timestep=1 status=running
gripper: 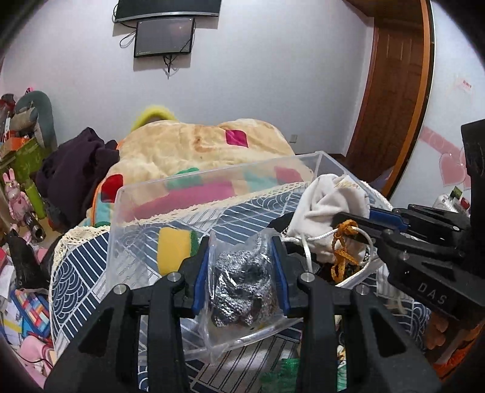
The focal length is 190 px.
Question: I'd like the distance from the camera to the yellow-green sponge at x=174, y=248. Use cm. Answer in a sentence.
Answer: The yellow-green sponge at x=174, y=248 sits 12.2 cm from the camera.

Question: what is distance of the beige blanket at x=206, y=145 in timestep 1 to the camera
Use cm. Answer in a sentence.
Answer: The beige blanket at x=206, y=145 in timestep 1 appears at a camera distance of 60.2 cm.

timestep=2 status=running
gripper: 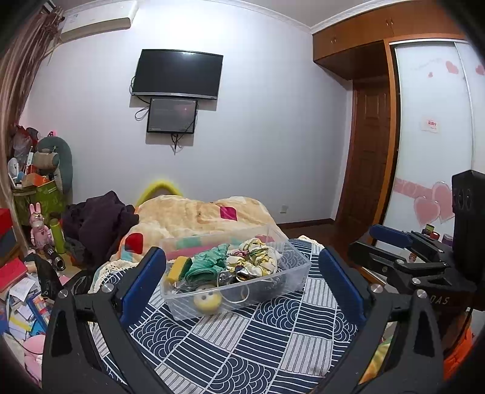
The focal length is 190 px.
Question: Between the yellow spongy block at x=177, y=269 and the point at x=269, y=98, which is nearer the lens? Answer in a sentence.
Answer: When the point at x=269, y=98 and the yellow spongy block at x=177, y=269 are compared by distance to the camera, the closer is the yellow spongy block at x=177, y=269.

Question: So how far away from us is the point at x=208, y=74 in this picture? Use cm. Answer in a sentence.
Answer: From the viewpoint of this photo, the point at x=208, y=74 is 131.6 cm away.

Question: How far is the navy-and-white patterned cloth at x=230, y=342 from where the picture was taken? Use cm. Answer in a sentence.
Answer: The navy-and-white patterned cloth at x=230, y=342 sits 22.0 cm from the camera.

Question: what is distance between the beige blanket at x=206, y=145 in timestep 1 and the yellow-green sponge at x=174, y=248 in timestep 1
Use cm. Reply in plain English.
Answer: Straight-line distance, the beige blanket at x=206, y=145 in timestep 1 to the yellow-green sponge at x=174, y=248 in timestep 1: 52.8 cm.

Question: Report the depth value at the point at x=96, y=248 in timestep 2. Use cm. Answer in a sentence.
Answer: Relative to the camera, the point at x=96, y=248 in timestep 2 sits at a depth of 51.9 cm.

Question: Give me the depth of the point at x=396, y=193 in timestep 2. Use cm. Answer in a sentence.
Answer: The point at x=396, y=193 in timestep 2 is at a depth of 104.6 cm.

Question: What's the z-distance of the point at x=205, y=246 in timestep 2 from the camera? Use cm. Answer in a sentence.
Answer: By my estimate, the point at x=205, y=246 in timestep 2 is 39.7 cm from the camera.

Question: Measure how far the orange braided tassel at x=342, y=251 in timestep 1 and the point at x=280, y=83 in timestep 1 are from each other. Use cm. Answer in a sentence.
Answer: The distance from the orange braided tassel at x=342, y=251 in timestep 1 to the point at x=280, y=83 in timestep 1 is 162.9 cm.

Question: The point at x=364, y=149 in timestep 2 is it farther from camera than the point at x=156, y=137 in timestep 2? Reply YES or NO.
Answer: YES

